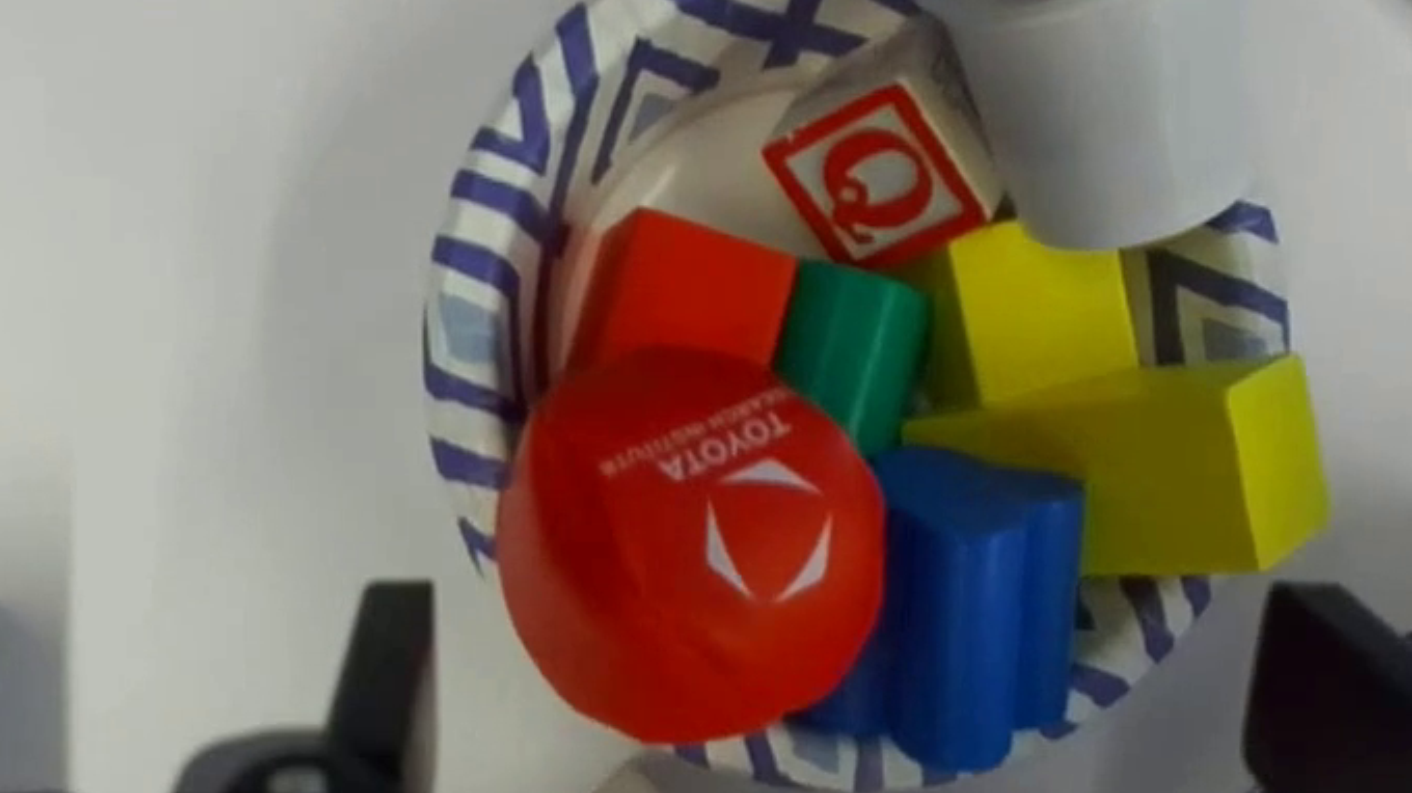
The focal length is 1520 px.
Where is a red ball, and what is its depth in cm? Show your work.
Position in the image: (694, 497)
Edges: (690, 351), (690, 740)
Size in the image = 740 − 351 = 389 px
Physical size ≈ 5.8 cm
Depth = focal length × physical size / size in the image = 1520 × 5.8 / 389 = 22.7 cm
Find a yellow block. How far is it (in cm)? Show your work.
Position in the image: (1026, 299)
Edges: (933, 324), (1125, 292)
Size in the image = √((1125 − 933)² + (324 − 292)²) = 195 px
Physical size ≈ 3.3 cm
Depth = focal length × physical size / size in the image = 1520 × 3.3 / 195 = 25.7 cm
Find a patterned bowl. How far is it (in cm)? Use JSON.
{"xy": [667, 71], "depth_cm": 26.1}
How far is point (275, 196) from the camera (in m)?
0.27
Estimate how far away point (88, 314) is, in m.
0.26
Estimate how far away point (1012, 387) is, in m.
0.27
